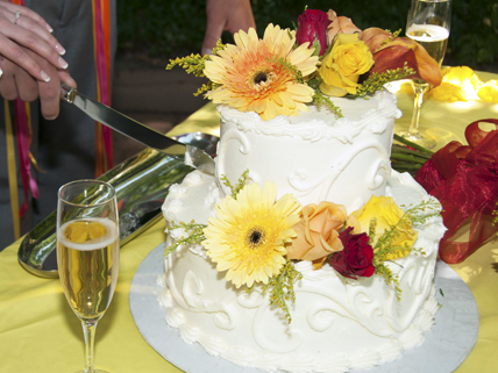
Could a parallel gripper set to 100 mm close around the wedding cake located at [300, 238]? No
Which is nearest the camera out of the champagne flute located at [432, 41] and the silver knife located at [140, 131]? silver knife
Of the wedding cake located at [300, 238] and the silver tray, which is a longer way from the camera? silver tray
